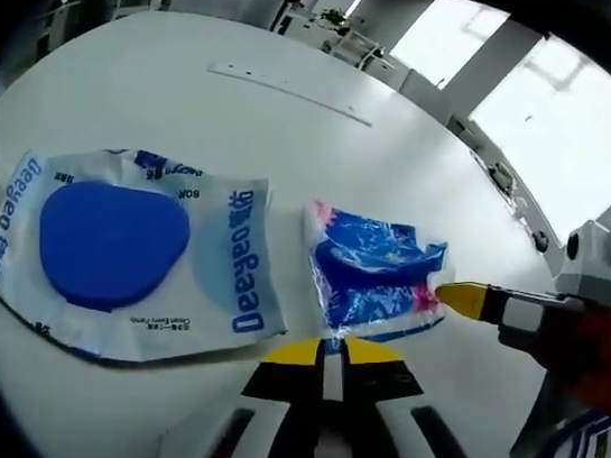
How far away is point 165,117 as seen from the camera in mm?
177

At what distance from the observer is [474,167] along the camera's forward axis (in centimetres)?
79.8

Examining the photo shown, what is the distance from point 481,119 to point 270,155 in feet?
9.384

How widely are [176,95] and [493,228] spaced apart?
668 mm

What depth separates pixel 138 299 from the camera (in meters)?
0.092

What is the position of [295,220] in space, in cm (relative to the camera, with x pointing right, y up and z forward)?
(-0.8, 0.6, 17.6)

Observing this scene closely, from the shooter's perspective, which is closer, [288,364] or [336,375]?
[288,364]

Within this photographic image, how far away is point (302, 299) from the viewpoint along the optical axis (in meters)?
0.141

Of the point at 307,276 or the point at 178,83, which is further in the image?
the point at 178,83

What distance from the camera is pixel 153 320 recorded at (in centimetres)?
9.0

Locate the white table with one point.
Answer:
(135, 91)

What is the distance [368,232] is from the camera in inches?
7.75

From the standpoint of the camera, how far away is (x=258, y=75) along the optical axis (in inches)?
12.20

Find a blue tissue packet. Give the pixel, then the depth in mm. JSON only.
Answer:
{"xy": [372, 268], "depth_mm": 145}

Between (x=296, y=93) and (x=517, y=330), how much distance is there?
0.389 m

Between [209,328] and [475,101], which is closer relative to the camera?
[209,328]

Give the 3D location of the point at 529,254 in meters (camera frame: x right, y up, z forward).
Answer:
(0.857, -0.093, 0.600)

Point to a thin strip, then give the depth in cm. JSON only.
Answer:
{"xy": [294, 89], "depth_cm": 33.1}

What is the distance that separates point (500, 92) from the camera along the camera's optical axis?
162.8 cm

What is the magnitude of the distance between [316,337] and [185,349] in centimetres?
7.6
